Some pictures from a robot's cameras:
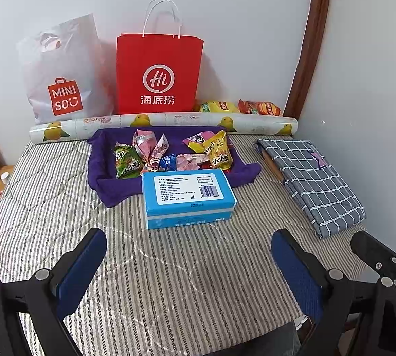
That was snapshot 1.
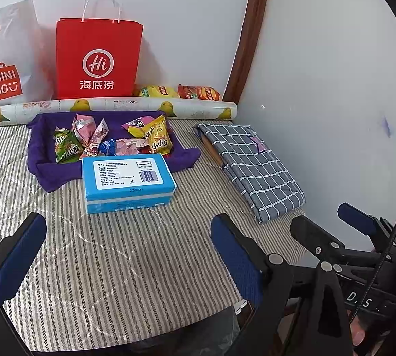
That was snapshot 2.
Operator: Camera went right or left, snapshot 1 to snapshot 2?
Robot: Right
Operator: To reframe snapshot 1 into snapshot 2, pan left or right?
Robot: Right
